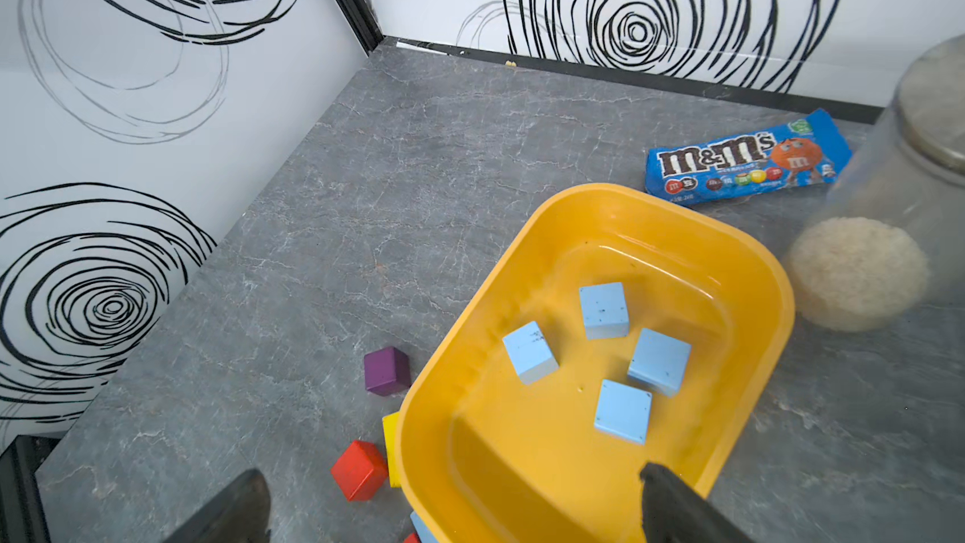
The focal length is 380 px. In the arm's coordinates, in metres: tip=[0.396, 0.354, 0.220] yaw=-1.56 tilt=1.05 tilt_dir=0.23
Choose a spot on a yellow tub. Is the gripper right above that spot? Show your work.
Yellow tub: at (520, 486)
Going straight down, the gripper lands at: (558, 505)
Gap right in the image ≈ -0.025 m
Gap up in the image ≈ 0.010 m
Image right, in the arm's axes = (cos(yaw), sin(yaw)) = (cos(-1.56), sin(-1.56)) = (0.011, -1.000)
Image up, in the arm's axes = (-sin(yaw), cos(yaw)) = (1.000, 0.011)
Move = gap right * image right + gap up * image up = -0.025 * (0.011, -1.000) + 0.010 * (1.000, 0.011) = (0.010, 0.025) m
New position = tip + move = (0.396, 0.354) + (0.010, 0.025) = (0.406, 0.379) m
Distance to move = sqrt(0.010^2 + 0.025^2) = 0.027 m
Lined up (within 0.02 m)? 0.027 >= 0.02, so no
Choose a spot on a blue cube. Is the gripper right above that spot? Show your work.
Blue cube: at (600, 298)
Going straight down, the gripper lands at: (558, 505)
Gap right in the image ≈ 0.049 m
Gap up in the image ≈ 0.119 m
Image right, in the arm's axes = (cos(yaw), sin(yaw)) = (cos(-1.56), sin(-1.56)) = (0.011, -1.000)
Image up, in the arm's axes = (-sin(yaw), cos(yaw)) = (1.000, 0.011)
Move = gap right * image right + gap up * image up = 0.049 * (0.011, -1.000) + 0.119 * (1.000, 0.011) = (0.120, -0.048) m
New position = tip + move = (0.396, 0.354) + (0.120, -0.048) = (0.516, 0.306) m
Distance to move = sqrt(0.120^2 + (-0.048)^2) = 0.129 m
Lined up (within 0.02 m)? 0.129 >= 0.02, so no
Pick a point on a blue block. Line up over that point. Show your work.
Blue block: at (622, 412)
Going straight down, the gripper lands at: (558, 505)
Gap right in the image ≈ 0.051 m
Gap up in the image ≈ 0.046 m
Image right, in the arm's axes = (cos(yaw), sin(yaw)) = (cos(-1.56), sin(-1.56)) = (0.011, -1.000)
Image up, in the arm's axes = (-sin(yaw), cos(yaw)) = (1.000, 0.011)
Move = gap right * image right + gap up * image up = 0.051 * (0.011, -1.000) + 0.046 * (1.000, 0.011) = (0.047, -0.050) m
New position = tip + move = (0.396, 0.354) + (0.047, -0.050) = (0.443, 0.304) m
Distance to move = sqrt(0.047^2 + (-0.050)^2) = 0.069 m
Lined up already (within 0.02 m)? 0.069 >= 0.02, so no
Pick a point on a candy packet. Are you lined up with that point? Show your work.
Candy packet: at (794, 155)
Going straight down, the gripper lands at: (558, 505)
Gap right in the image ≈ 0.207 m
Gap up in the image ≈ 0.215 m
Image right, in the arm's axes = (cos(yaw), sin(yaw)) = (cos(-1.56), sin(-1.56)) = (0.011, -1.000)
Image up, in the arm's axes = (-sin(yaw), cos(yaw)) = (1.000, 0.011)
Move = gap right * image right + gap up * image up = 0.207 * (0.011, -1.000) + 0.215 * (1.000, 0.011) = (0.217, -0.205) m
New position = tip + move = (0.396, 0.354) + (0.217, -0.205) = (0.613, 0.149) m
Distance to move = sqrt(0.217^2 + (-0.205)^2) = 0.299 m
Lined up (within 0.02 m)? 0.299 >= 0.02, so no
